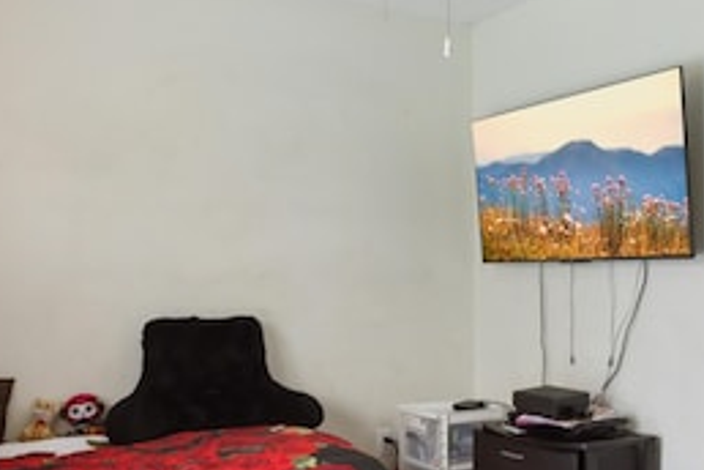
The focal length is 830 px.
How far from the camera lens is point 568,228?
3.48 metres

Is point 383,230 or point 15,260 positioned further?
point 383,230

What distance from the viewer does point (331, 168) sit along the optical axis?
12.9 ft

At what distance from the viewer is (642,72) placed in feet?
11.0

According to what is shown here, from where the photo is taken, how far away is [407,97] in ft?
13.7

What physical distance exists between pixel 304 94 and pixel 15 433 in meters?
1.92

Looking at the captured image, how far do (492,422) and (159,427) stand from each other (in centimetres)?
141

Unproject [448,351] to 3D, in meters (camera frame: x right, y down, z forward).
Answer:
(0.49, 0.60, 4.18)

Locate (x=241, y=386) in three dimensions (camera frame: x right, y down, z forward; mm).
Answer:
(-471, 651, 3490)

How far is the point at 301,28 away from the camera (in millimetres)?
3891

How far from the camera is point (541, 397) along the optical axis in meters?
3.31

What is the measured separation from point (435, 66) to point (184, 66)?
131 cm

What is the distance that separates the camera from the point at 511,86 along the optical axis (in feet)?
13.4

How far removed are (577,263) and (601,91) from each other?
0.76 meters

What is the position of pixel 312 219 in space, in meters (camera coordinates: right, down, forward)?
(-0.18, -0.06, 3.86)

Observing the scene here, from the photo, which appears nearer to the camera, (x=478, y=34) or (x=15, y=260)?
(x=15, y=260)

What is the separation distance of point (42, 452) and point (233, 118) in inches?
63.7

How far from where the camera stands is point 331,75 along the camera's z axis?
396 cm

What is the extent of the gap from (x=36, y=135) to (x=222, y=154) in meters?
0.77

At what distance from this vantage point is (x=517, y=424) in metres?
3.33
